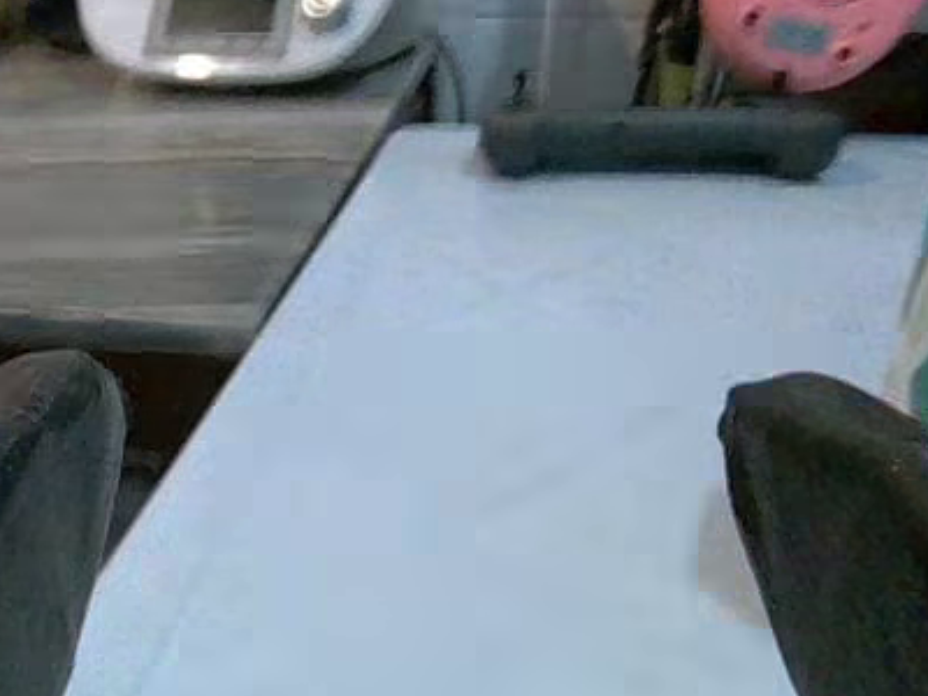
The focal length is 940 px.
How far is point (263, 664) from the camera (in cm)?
22.7
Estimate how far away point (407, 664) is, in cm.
22.5
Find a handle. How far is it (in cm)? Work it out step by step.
Pixel: (787, 142)
Endpoints: (483, 143), (841, 143)
Size in pixels = 841 − 483 = 358 px
Physical size ≈ 19.9 cm
Depth = focal length × physical size / size in pixels = 940 × 19.9 / 358 = 52.3 cm
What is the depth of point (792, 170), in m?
0.53
